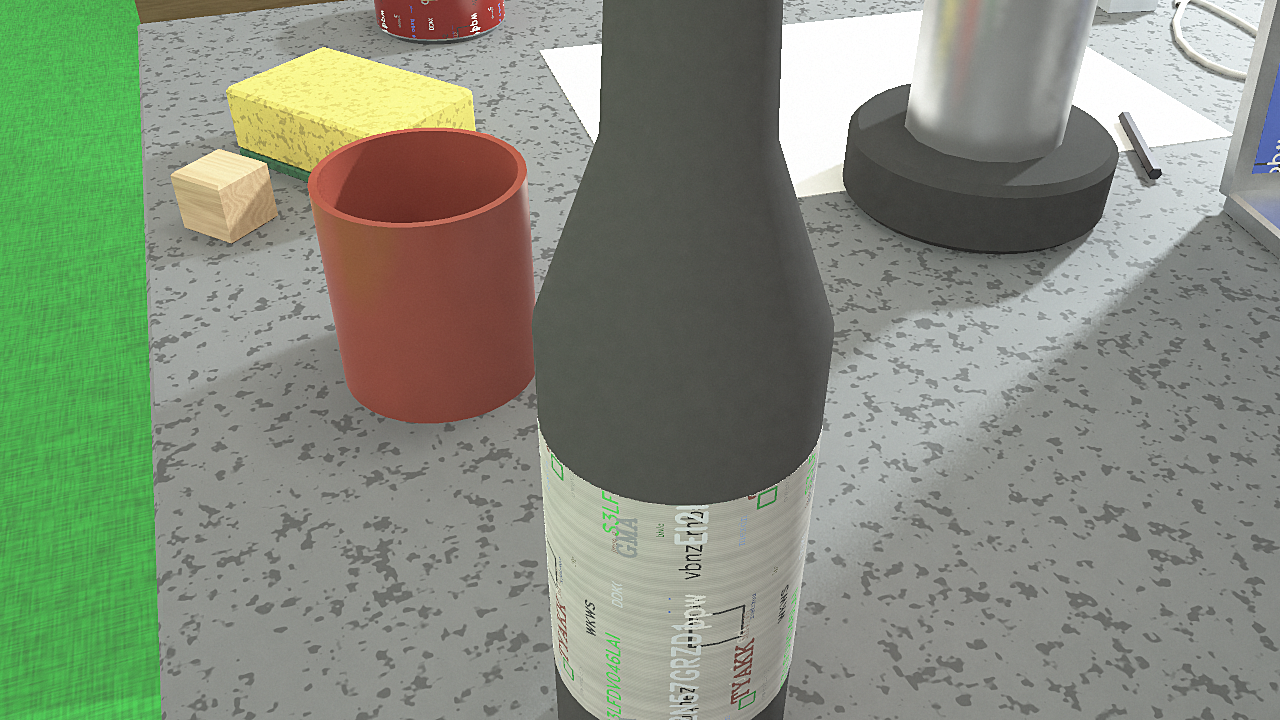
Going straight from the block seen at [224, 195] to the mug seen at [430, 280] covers 7.0 inches.
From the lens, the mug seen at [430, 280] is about 14.6 inches away.
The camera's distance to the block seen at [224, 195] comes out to 19.5 inches.
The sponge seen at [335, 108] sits 21.1 inches from the camera.
